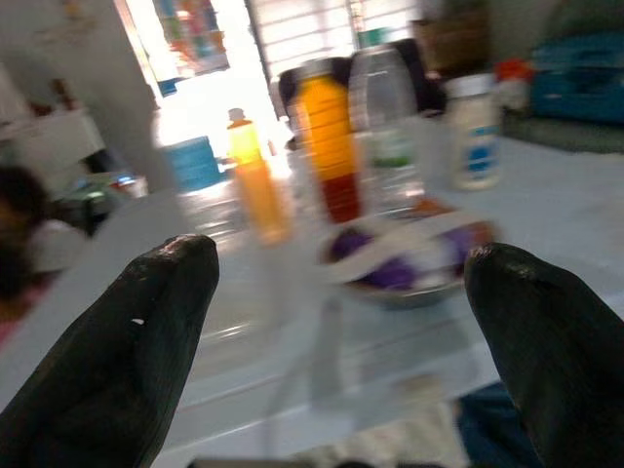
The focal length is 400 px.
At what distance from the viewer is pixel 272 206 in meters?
0.499

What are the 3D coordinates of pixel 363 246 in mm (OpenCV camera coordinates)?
(45, 14, 373)

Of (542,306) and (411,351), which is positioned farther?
(411,351)

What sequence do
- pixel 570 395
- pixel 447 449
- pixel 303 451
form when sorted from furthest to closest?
pixel 447 449 → pixel 303 451 → pixel 570 395

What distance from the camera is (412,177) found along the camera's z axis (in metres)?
0.514

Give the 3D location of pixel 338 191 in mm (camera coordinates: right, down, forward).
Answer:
(30, -50, 498)

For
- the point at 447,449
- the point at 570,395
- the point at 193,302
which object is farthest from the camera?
the point at 447,449

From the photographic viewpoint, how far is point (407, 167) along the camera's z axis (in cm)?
50.2

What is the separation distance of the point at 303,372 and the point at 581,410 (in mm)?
247

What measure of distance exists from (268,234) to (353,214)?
0.369ft

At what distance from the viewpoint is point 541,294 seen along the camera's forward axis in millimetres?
70

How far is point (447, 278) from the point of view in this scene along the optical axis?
0.334 m

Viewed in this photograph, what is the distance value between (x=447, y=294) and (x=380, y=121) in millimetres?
247

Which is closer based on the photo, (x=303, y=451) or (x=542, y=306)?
(x=542, y=306)

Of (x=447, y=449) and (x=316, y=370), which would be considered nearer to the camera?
(x=316, y=370)

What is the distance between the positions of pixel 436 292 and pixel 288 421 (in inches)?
5.73

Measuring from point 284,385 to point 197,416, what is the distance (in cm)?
6.4

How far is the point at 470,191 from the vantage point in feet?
1.662

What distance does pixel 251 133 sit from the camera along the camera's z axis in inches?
18.07

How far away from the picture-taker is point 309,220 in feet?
1.810

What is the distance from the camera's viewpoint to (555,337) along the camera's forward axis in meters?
0.065

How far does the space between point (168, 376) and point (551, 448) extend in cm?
6.9

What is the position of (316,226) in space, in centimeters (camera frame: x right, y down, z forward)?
(0.2, -0.6, 52.9)
